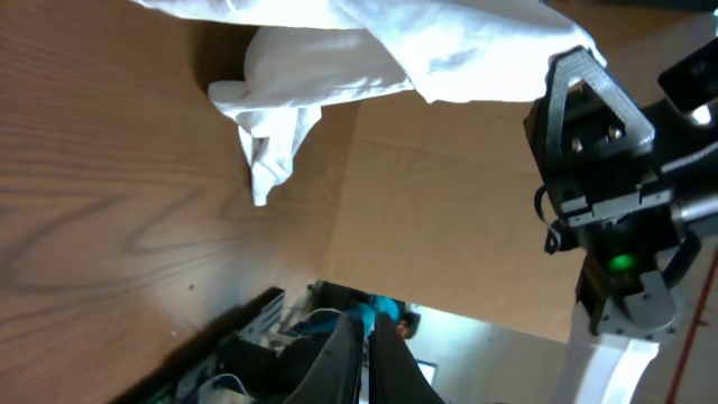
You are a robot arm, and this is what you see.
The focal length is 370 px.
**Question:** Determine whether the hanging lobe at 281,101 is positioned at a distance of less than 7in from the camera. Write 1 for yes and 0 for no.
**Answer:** 0

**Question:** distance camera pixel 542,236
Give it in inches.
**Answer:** 35.4in.

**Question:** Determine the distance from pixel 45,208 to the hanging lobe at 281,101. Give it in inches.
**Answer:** Best guess: 7.7in.

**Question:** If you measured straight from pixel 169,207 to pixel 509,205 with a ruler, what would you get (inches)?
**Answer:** Around 30.9in, point to point.

